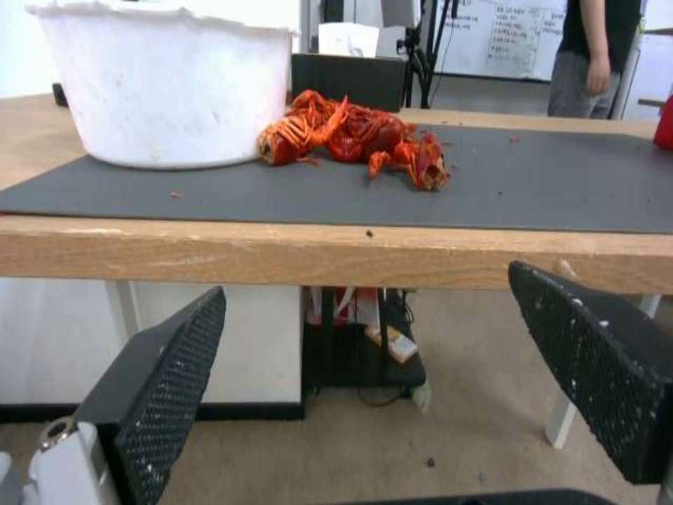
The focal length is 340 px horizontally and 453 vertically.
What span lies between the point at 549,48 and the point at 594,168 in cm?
264.0

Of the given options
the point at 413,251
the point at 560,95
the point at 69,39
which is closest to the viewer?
the point at 413,251

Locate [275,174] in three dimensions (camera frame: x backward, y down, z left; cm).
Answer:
(-29.3, -5.2, 5.3)

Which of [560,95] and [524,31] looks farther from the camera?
[524,31]

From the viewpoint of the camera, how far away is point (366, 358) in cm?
123.1

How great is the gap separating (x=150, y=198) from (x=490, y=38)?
278.0 centimetres

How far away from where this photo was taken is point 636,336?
0.073 meters

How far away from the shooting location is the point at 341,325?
1341mm

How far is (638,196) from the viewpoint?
0.984ft

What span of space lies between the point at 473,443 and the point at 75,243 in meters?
1.146

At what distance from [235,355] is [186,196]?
2.795 feet

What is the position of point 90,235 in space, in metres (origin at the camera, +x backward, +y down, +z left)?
(-0.193, -0.008, 0.141)

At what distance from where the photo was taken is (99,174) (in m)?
0.270

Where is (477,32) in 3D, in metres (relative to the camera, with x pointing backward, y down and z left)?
(-2.434, -1.194, -1.015)

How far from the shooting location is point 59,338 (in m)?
1.012

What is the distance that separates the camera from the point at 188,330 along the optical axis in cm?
9.0

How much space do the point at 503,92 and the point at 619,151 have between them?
250.0 cm

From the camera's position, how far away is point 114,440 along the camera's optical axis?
0.064 meters

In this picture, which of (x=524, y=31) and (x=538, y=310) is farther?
(x=524, y=31)

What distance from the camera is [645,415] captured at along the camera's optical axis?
0.065 meters

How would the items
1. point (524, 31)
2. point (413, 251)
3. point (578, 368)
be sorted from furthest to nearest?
point (524, 31) > point (413, 251) > point (578, 368)

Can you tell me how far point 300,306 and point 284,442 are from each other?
1.082ft

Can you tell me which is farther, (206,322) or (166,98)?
(166,98)
